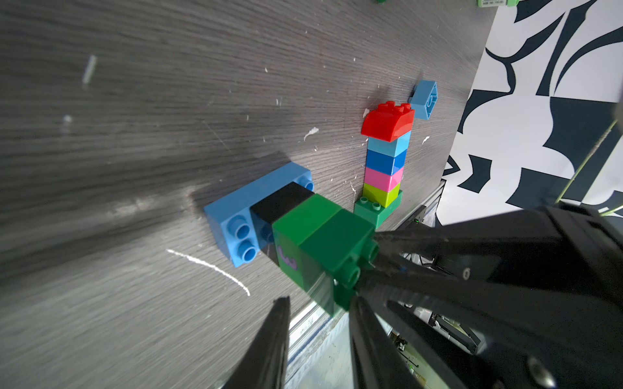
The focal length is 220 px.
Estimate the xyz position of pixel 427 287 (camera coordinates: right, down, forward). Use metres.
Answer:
(0.042, 0.036, 0.083)

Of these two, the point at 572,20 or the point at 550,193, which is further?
the point at 550,193

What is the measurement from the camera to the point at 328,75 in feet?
0.502

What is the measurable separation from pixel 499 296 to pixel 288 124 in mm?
127

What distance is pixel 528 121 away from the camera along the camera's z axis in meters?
0.557

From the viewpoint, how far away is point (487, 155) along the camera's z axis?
0.627 meters

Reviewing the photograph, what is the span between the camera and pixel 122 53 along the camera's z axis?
7.5 centimetres

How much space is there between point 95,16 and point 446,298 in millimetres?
146

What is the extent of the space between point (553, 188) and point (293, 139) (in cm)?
75.0

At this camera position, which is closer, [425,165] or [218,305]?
[218,305]

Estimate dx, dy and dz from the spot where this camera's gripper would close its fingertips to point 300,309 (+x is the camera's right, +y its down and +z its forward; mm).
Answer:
(-18, 74, 142)

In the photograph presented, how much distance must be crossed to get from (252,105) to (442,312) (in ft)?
0.402

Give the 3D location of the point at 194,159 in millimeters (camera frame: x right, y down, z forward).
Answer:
(-58, -13, 104)

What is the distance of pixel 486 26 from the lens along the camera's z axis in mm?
471

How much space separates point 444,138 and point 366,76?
1.352 feet

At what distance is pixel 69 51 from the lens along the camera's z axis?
0.066 metres

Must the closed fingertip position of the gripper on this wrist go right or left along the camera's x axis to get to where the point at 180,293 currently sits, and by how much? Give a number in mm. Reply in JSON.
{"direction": "left", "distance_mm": 76}

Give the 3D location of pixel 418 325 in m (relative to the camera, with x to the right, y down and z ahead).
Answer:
(0.045, 0.058, 0.097)

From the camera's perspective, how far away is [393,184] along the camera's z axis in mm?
235

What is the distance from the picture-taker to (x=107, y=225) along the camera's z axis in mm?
87

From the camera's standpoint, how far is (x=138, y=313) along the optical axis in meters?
0.107

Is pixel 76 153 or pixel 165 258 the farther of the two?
pixel 165 258

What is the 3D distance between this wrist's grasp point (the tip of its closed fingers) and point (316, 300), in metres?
0.005

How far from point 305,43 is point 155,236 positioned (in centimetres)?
12.6

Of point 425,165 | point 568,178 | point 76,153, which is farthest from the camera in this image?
point 568,178

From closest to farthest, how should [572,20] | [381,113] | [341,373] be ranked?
[381,113] → [341,373] → [572,20]

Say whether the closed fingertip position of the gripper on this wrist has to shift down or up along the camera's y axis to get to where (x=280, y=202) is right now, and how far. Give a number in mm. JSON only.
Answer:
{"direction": "up", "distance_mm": 43}
